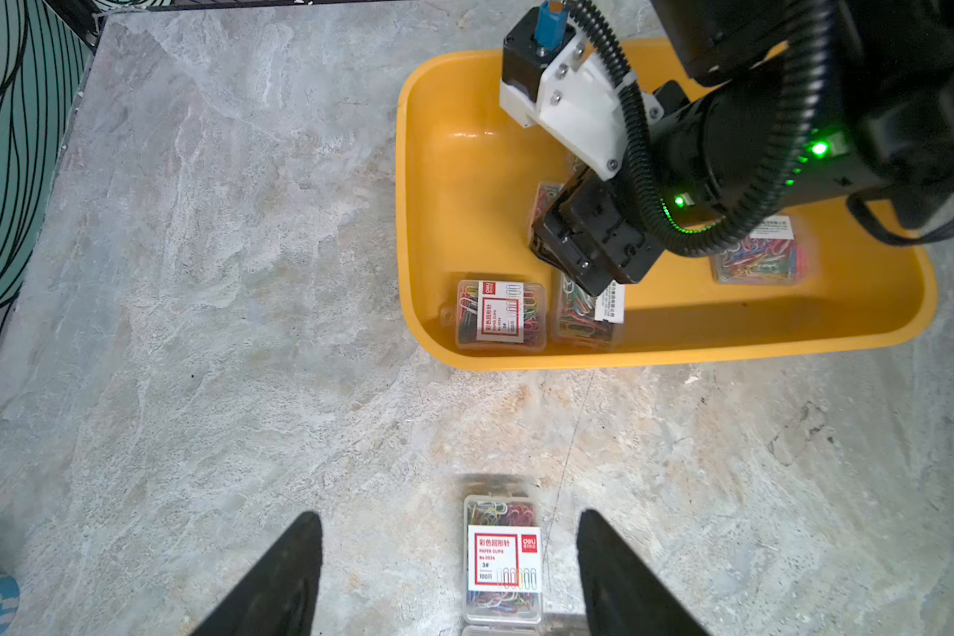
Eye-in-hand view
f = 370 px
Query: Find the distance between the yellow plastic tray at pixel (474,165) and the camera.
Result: It's roughly 34.9cm from the lens.
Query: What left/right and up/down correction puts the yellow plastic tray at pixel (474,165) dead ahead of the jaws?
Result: The offset is 2.5cm to the right and 5.2cm up.
